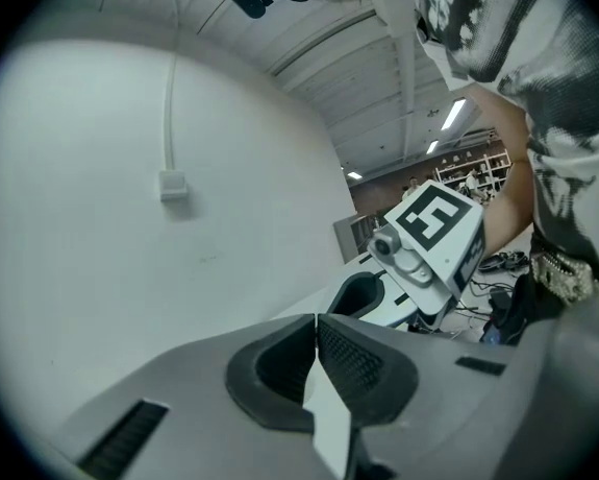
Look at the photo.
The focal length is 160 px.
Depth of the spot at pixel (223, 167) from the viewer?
0.618 m

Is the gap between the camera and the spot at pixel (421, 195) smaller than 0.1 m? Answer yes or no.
no

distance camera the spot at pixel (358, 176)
4.079 m

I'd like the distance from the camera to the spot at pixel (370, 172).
4.263 m

